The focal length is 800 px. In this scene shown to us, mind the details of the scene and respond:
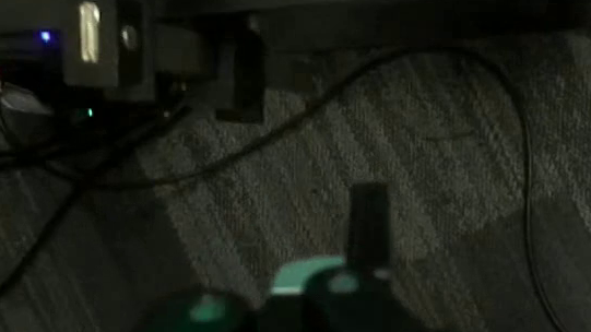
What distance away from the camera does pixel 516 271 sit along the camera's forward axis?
106.0 centimetres

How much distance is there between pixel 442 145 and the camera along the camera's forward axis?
3.588ft

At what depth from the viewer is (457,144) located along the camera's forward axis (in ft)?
3.568

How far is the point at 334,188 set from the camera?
1.138m
